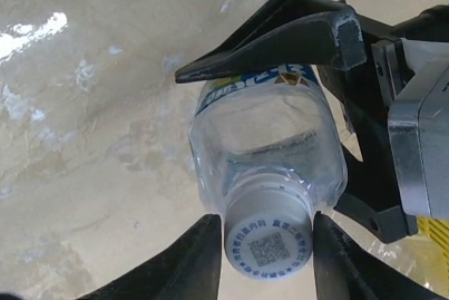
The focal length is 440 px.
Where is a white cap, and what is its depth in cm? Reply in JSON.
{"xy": [266, 225], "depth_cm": 13.9}
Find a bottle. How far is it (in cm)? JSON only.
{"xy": [269, 161], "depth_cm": 16.5}
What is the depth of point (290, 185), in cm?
15.0
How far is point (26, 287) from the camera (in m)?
0.392
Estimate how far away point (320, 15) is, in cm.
16.4
